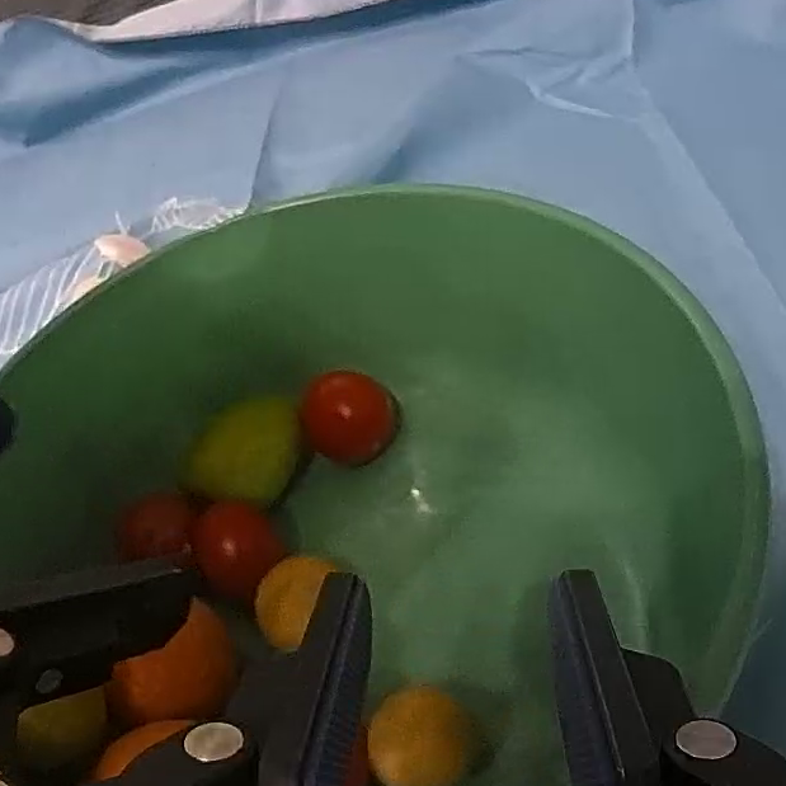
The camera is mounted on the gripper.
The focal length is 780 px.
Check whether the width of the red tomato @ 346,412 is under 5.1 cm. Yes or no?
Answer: Yes
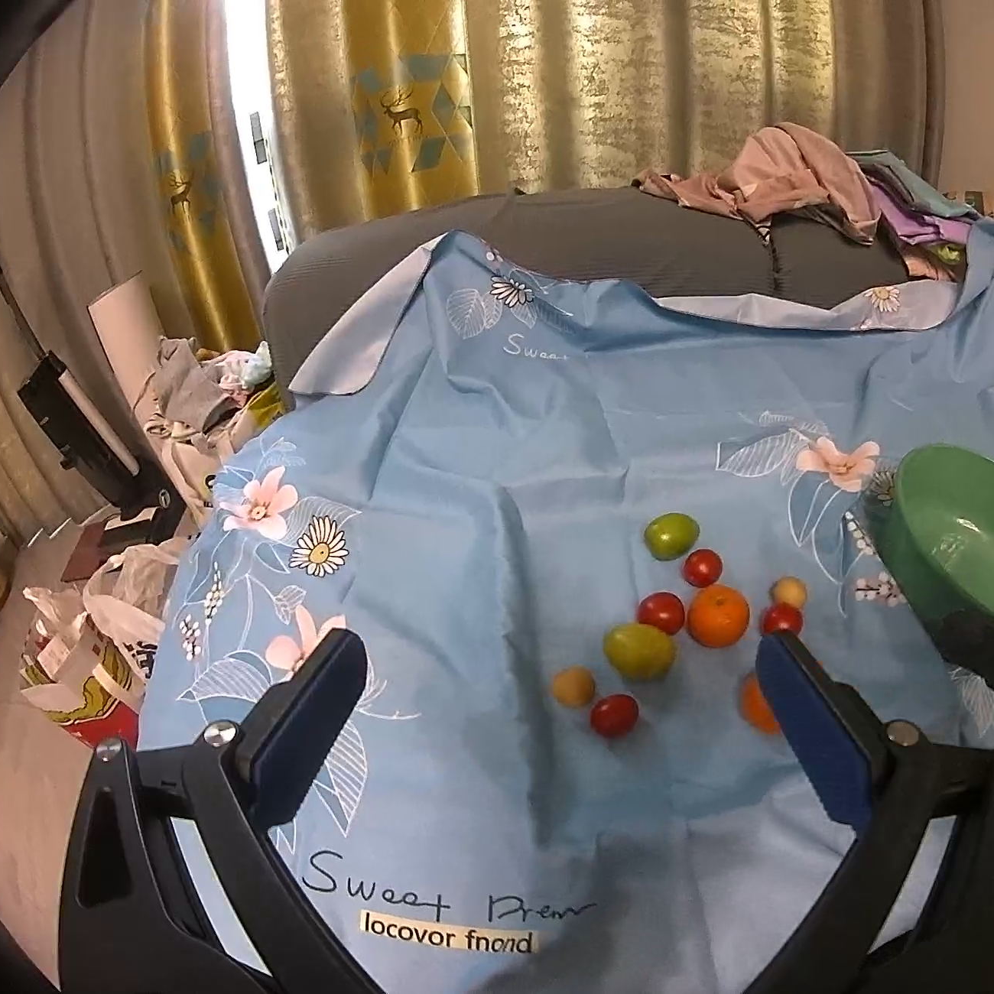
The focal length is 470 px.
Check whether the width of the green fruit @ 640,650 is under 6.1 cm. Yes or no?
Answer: Yes
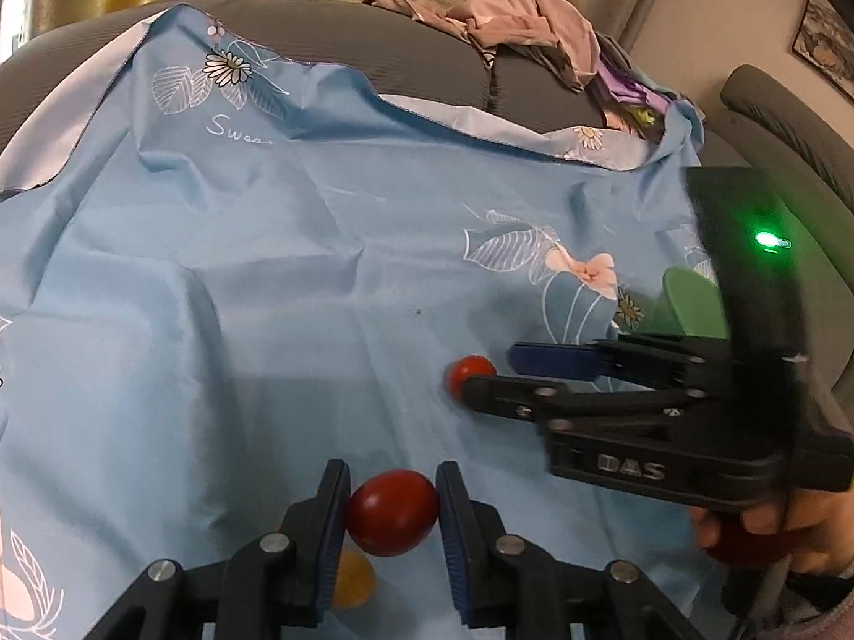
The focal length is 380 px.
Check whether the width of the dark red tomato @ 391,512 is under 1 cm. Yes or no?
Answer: No
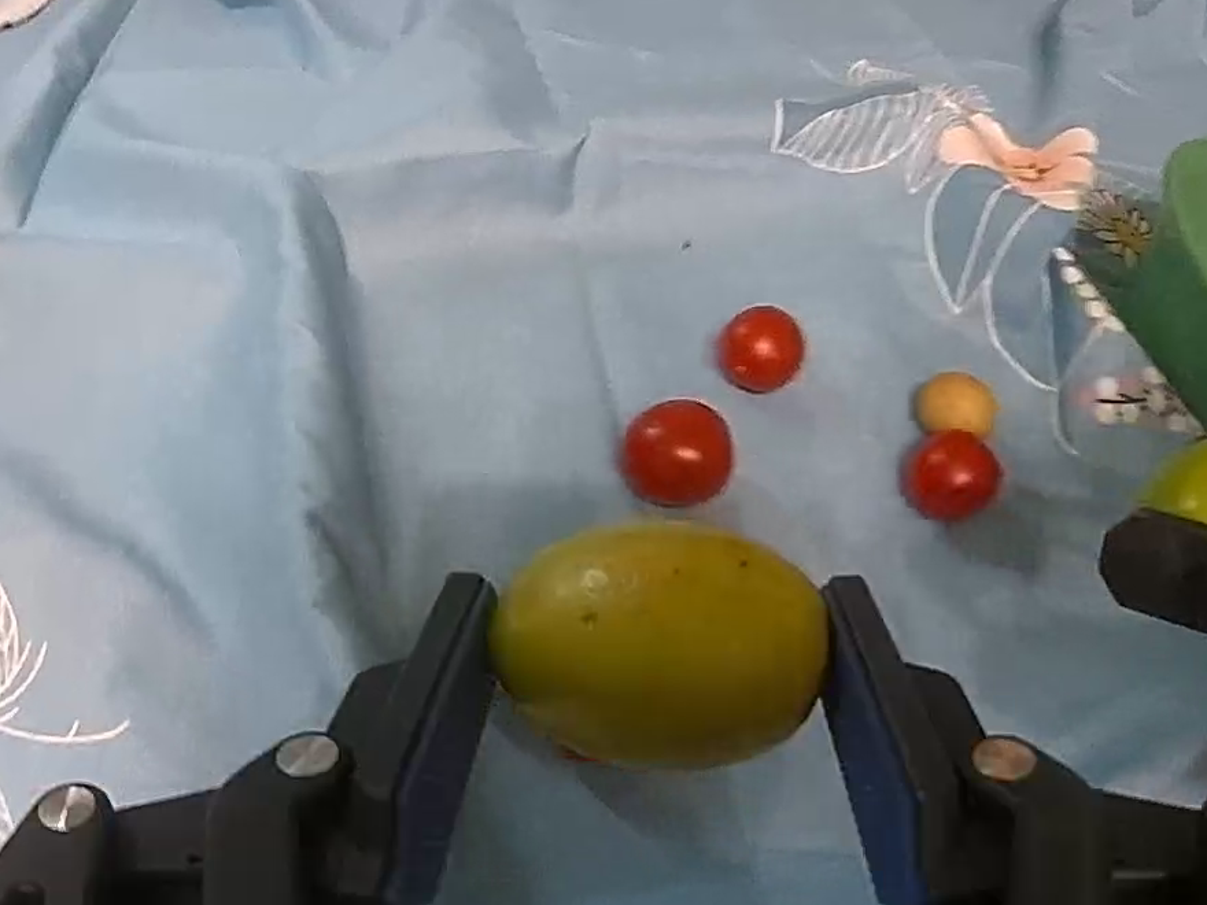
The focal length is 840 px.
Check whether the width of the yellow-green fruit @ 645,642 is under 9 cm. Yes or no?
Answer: Yes
